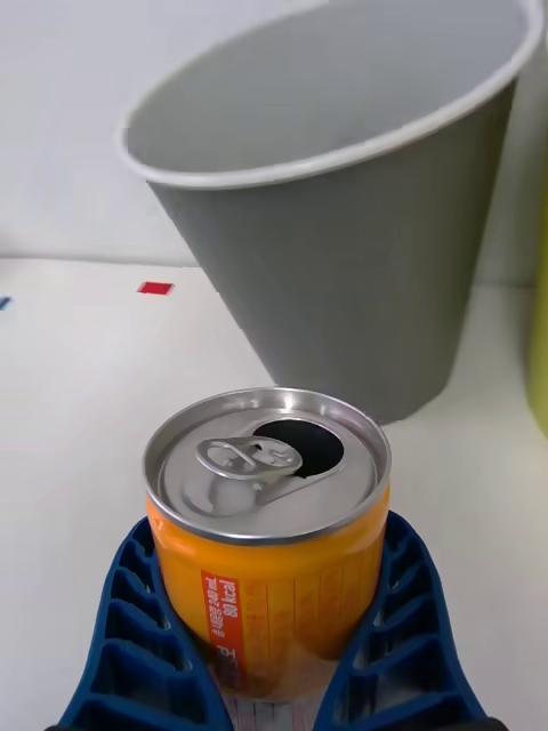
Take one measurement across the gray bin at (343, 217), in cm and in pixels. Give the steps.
Physical size ≈ 19.5 cm
Opposite edges: (122, 123), (486, 219)
Size in the image = √((486 − 122)² + (219 − 123)²) = 376 px
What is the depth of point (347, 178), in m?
0.163
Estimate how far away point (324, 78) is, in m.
0.290
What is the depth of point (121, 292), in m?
0.539
